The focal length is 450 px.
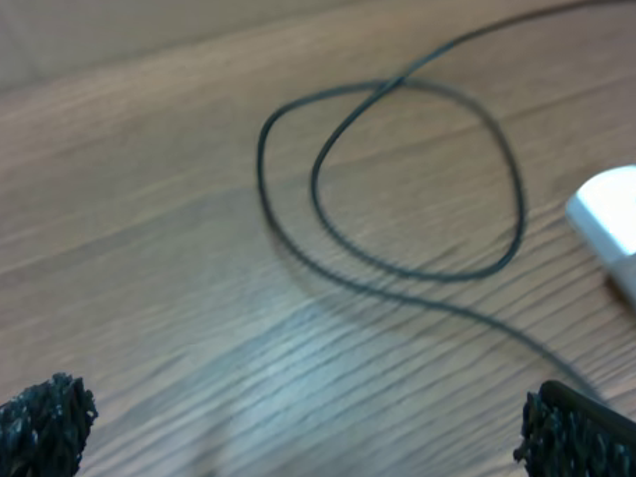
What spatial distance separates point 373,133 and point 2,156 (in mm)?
276

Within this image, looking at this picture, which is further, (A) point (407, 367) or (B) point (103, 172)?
(B) point (103, 172)

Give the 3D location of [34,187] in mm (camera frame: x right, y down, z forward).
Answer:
(-201, -36, 317)

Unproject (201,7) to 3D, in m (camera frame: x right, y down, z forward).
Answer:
(-0.095, -0.189, 0.368)

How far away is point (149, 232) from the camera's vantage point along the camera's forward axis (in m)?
0.305

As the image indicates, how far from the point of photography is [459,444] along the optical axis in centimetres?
25.5

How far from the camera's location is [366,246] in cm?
30.6

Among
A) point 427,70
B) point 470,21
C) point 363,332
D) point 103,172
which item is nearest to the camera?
point 363,332

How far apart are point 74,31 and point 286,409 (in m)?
0.316

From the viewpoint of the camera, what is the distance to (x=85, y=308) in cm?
28.1

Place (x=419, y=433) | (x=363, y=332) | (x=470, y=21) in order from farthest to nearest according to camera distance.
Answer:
(x=470, y=21), (x=363, y=332), (x=419, y=433)

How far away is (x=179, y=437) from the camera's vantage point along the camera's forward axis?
0.823 ft

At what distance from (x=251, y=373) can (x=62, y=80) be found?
284mm

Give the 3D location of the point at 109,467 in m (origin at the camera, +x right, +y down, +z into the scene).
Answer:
(-0.113, 0.124, 0.243)

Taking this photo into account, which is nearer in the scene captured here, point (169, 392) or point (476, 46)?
point (169, 392)

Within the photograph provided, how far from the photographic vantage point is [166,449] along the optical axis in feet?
0.813

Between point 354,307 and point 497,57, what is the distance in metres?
0.260

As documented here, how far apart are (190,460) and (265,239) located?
140 millimetres

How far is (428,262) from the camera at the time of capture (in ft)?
0.992

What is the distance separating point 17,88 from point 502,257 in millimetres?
392

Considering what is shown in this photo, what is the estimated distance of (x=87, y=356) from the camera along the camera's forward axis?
268 mm

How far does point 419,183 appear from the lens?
12.98 inches
